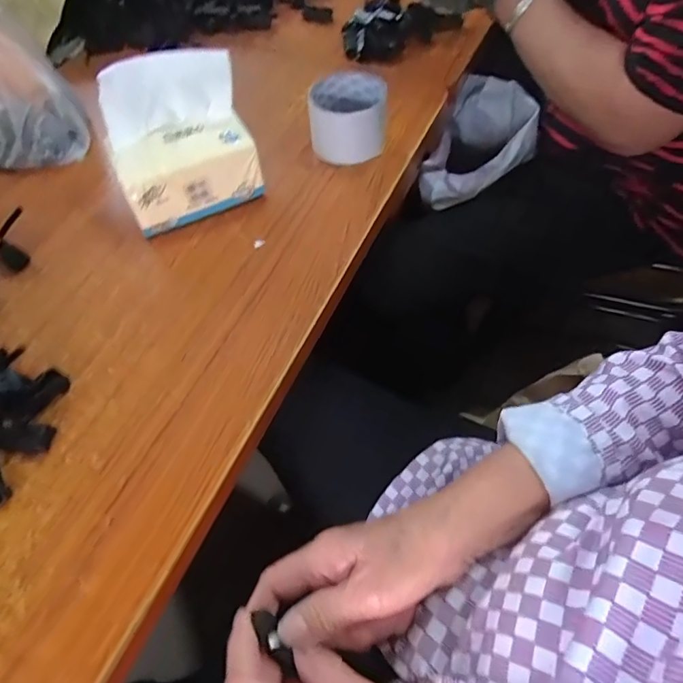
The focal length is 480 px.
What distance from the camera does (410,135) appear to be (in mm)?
716

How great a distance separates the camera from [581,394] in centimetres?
32.7

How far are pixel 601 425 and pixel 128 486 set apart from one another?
1.085ft

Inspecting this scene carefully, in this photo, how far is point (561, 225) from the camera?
673 millimetres

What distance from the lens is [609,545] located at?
0.802ft

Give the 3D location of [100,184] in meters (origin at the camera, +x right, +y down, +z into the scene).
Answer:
(-0.272, -0.177, 0.544)

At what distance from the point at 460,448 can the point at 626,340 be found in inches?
20.46

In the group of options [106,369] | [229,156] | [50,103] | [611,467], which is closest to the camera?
[611,467]

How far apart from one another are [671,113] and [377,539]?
49.3cm

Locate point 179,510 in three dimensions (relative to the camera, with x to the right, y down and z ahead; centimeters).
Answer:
(-11.6, 12.2, 34.8)

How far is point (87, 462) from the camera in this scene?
368 mm

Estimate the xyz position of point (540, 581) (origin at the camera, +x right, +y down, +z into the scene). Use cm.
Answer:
(10.3, 12.4, 24.9)

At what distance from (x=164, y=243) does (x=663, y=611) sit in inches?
18.52

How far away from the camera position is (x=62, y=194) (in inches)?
21.10

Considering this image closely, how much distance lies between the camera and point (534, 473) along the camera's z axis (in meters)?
0.294

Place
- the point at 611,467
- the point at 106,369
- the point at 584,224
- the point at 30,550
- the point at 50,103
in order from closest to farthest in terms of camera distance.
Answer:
the point at 611,467 → the point at 30,550 → the point at 106,369 → the point at 50,103 → the point at 584,224

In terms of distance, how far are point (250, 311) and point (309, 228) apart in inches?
4.74

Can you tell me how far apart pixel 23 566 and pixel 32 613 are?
0.032 m

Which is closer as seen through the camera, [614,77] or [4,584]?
[4,584]

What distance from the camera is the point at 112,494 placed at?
354 mm

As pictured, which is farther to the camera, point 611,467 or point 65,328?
point 65,328

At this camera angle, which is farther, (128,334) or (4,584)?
(128,334)

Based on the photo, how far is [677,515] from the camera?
0.729ft
